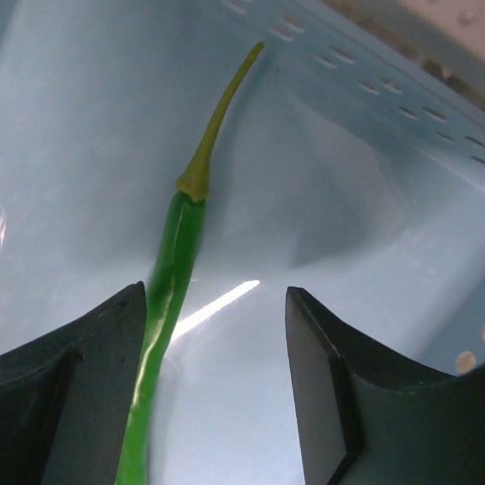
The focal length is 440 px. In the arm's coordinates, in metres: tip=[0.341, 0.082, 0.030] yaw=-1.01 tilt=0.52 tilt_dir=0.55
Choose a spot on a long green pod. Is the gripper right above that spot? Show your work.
Long green pod: pixel (167, 287)
Where the gripper would land: (218, 273)
Gap right in the image ~ -0.018 m
Gap up in the image ~ -0.003 m
Image right, in the arm's axes = (cos(yaw), sin(yaw)) = (cos(-1.01), sin(-1.01)) = (0.532, -0.847)
Image up, in the arm's axes = (-sin(yaw), cos(yaw)) = (0.847, 0.532)
Move = gap right * image right + gap up * image up = -0.018 * (0.532, -0.847) + (-0.003) * (0.847, 0.532) = (-0.012, 0.014) m
Target = tip + move = (0.341, 0.082) + (-0.012, 0.014) = (0.329, 0.096) m
Distance to move = sqrt((-0.012)**2 + 0.014**2) = 0.018 m
Lined up (within 0.02 m)? 0.018 < 0.02, so yes
